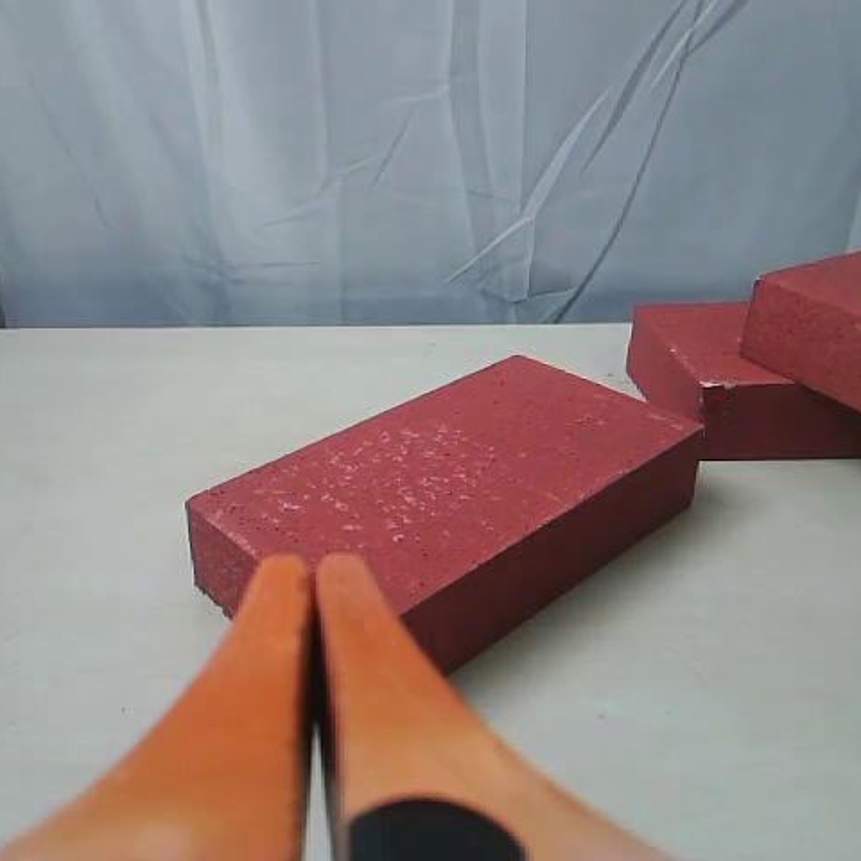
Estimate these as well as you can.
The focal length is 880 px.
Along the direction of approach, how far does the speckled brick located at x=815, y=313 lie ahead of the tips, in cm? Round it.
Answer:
35 centimetres
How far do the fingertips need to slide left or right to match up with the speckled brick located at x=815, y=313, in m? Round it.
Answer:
Right: 0.27 metres
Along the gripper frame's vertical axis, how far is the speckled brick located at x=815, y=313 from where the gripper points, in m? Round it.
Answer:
Down: 0.05 metres
